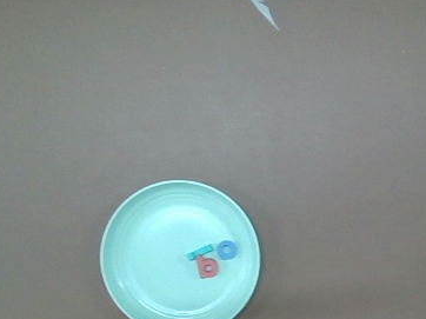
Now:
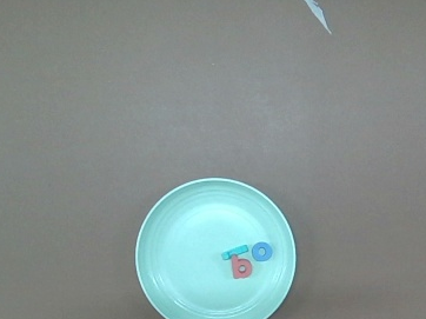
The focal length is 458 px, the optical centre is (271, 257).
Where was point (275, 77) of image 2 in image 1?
[227, 76]
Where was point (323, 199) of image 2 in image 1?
[283, 194]
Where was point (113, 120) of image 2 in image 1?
[70, 130]
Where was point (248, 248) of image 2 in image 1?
[213, 248]
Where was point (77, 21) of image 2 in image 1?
[27, 35]
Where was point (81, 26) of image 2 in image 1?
[32, 40]
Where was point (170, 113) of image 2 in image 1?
[125, 119]
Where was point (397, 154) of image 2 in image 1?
[353, 144]
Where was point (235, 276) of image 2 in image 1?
[202, 275]
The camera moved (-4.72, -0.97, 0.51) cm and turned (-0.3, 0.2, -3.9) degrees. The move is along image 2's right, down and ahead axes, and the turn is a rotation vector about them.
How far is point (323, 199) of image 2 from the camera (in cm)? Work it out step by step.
Same point in image 1: (283, 194)
Lens distortion: small
Corrected for the turn = (283, 194) rotated by (0.3, -0.2, 3.9) degrees = (286, 192)
Disparity in x = 286 - 323 = -37 px
Pixels from centre = 286 - 271 = 15 px
Depth = (focal length * move right - pixels from centre * move ahead) / disparity = (458 * (-4.72) - 15 * 0.51) / (-37) = (-2161.76 - 7.65) / (-37) = -2169.41 / (-37) = 58.6 cm
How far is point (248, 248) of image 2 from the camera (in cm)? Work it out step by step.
Same point in image 1: (213, 248)
Lens distortion: small
Corrected for the turn = (213, 248) rotated by (0.3, -0.2, 3.9) degrees = (212, 242)
Disparity in x = 212 - 248 = -36 px
Pixels from centre = 212 - 271 = -59 px
Depth = (focal length * move right - pixels from centre * move ahead) / disparity = (458 * (-4.72) - (-59) * 0.51) / (-36) = (-2161.76 - (-30.09)) / (-36) = -2131.67 / (-36) = 59.2 cm
